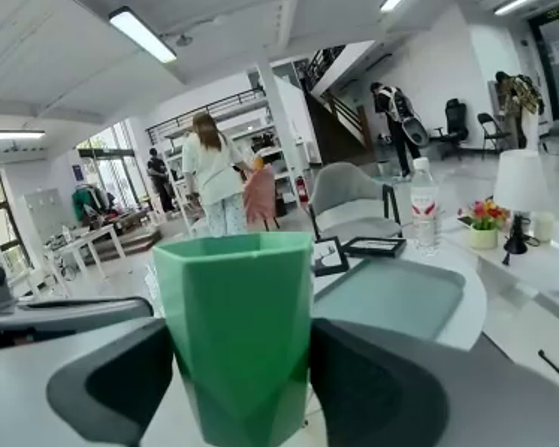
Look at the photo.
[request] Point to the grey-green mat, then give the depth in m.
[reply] x=387, y=296, 0.43 m
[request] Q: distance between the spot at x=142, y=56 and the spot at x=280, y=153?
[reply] Approx. 2.55 m.
